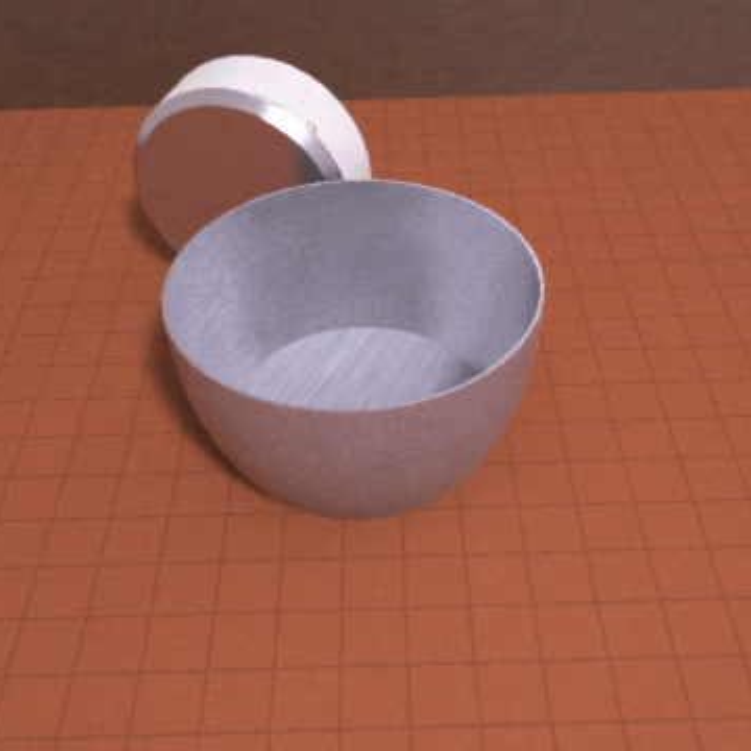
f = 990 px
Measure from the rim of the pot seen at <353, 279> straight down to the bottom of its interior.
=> 5.5 cm.
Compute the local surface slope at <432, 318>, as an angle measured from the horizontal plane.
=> 68°.
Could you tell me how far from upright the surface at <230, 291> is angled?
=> 10°.
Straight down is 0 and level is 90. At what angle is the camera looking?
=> 48°.
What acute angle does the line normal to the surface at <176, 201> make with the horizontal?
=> 0°.
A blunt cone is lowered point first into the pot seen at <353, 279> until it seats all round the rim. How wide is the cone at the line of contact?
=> 11.1 cm.
